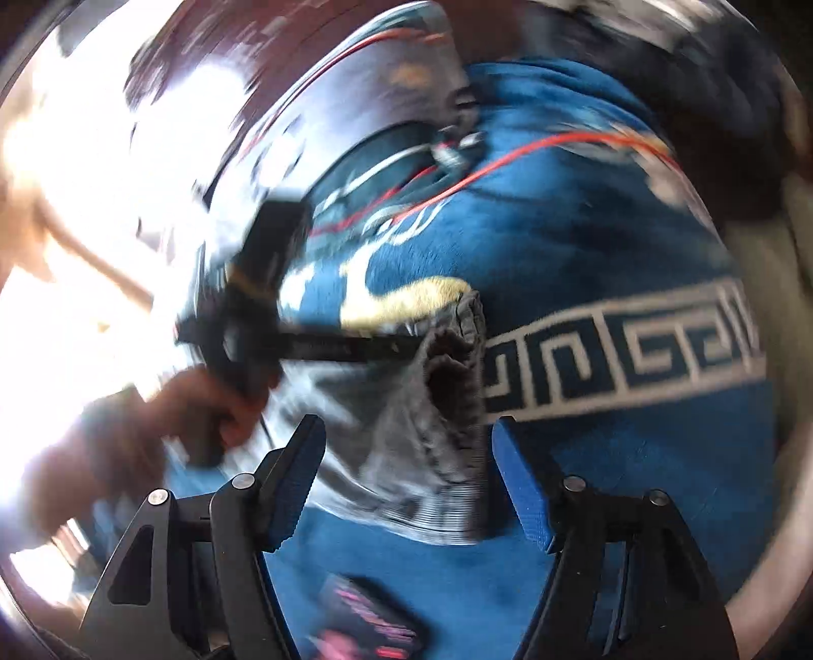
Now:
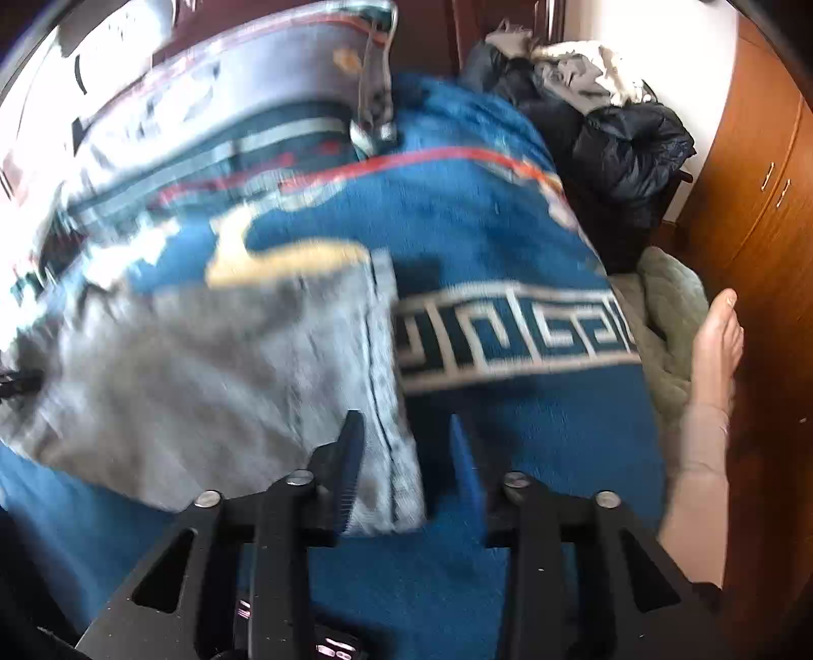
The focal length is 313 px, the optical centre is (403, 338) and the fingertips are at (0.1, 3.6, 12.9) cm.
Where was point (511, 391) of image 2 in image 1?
[590, 426]
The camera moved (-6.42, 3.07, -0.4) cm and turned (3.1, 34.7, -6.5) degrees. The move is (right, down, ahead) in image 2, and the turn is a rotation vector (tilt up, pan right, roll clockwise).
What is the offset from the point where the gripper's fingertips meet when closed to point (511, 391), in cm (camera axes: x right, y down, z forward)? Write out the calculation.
In image 1: (590, 426)
Lens distortion: too large to triangulate
Depth: about 16.4 cm
Right of the camera: about 6.0 cm
Down from the camera: about 2.9 cm
From the fingertips = (right, down, depth) - fingertips = (6.0, 2.9, 16.4) - (0.1, 3.6, 12.9) = (5.9, -0.7, 3.5) cm
Between the fingers? no
